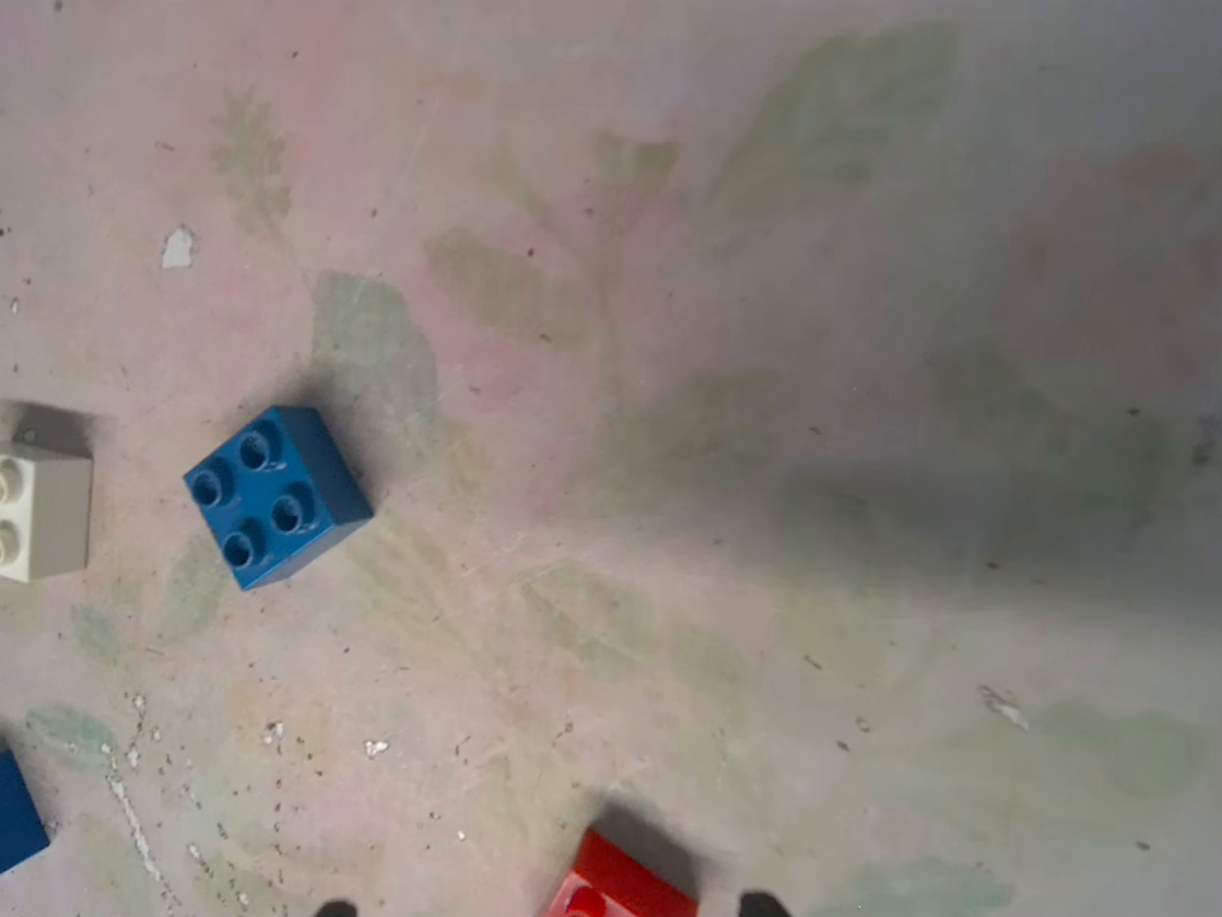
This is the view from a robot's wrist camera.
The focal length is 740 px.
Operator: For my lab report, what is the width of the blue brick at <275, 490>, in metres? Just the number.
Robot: 0.036
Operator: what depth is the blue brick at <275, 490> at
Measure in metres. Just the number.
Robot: 0.180
